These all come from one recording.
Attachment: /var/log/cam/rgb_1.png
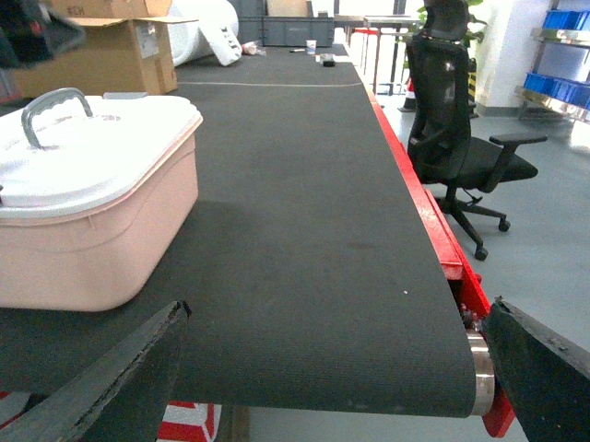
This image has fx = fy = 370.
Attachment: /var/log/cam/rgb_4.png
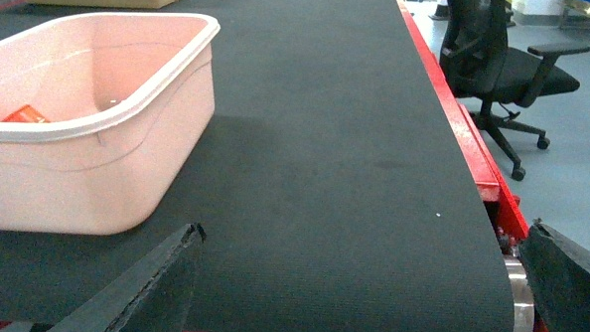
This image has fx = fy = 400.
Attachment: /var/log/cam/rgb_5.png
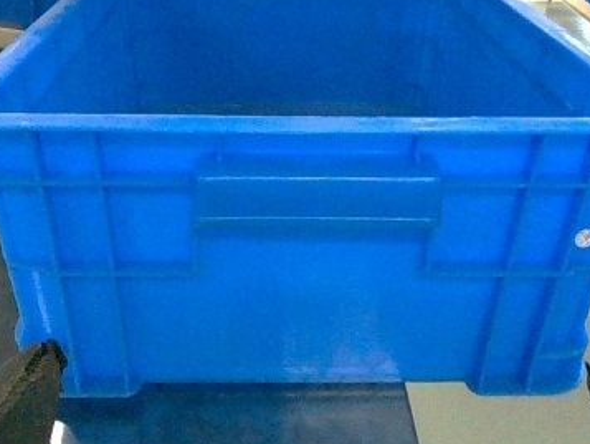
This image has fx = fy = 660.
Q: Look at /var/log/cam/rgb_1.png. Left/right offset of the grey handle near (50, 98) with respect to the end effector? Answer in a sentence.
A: The sideways correction needed to align the end effector with the grey handle near (50, 98) is 11.2 inches to the left.
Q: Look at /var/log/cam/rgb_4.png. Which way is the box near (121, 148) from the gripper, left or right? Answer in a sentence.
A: To center on the box near (121, 148), the arm must translate left.
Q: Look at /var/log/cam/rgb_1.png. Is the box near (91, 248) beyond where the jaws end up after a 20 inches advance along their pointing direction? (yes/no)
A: no
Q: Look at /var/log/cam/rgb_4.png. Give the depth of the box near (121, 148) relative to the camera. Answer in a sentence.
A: Measured from the camera, the box near (121, 148) is 13.4 inches away.
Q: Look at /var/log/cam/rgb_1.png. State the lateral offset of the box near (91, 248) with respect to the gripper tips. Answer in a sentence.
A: To be in line with the box near (91, 248), the fingertips should slide 8.0 inches to the left.
